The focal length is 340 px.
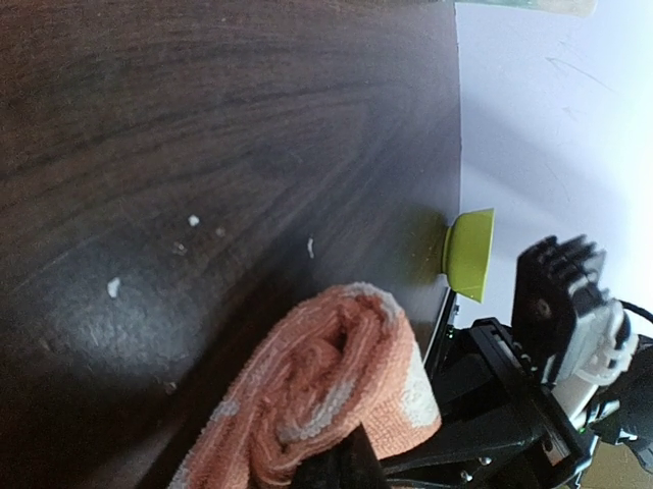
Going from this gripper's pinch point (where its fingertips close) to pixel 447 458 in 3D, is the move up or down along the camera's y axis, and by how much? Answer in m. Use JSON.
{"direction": "down", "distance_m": 0.030}

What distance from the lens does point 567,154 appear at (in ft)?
1.35

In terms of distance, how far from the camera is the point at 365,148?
0.455 ft

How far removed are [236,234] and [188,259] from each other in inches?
0.59

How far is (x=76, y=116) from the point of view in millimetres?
39

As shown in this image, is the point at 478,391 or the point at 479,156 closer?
the point at 478,391

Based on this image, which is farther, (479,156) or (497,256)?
(497,256)

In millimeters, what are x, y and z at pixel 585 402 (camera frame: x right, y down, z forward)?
(140, 83, 145)

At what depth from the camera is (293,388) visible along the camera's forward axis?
8.2cm

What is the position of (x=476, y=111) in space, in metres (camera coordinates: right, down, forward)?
(0.203, -0.205, 0.435)

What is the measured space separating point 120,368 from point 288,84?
8.0cm

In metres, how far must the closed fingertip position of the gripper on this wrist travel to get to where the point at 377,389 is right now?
0.03

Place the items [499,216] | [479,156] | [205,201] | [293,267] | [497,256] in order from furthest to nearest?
[497,256], [499,216], [479,156], [293,267], [205,201]

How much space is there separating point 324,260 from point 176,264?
0.209 feet

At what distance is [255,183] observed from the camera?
81mm

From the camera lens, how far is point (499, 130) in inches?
17.20

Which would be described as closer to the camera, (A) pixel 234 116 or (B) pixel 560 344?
(A) pixel 234 116

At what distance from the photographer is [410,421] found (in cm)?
9.9

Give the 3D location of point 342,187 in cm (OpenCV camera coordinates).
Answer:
(0.3, -2.5, 12.5)

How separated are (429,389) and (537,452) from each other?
0.08 meters

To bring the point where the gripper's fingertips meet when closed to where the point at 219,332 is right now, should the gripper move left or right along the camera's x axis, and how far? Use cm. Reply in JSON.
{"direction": "left", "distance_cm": 2.8}

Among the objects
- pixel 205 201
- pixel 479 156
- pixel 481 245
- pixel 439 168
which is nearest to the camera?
pixel 205 201

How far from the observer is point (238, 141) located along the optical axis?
0.241 feet

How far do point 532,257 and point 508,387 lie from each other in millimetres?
70

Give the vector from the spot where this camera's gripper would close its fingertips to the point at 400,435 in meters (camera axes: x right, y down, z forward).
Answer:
(0.020, 0.004, 0.004)

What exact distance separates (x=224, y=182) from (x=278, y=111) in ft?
0.09

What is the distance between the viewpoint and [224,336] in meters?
0.08
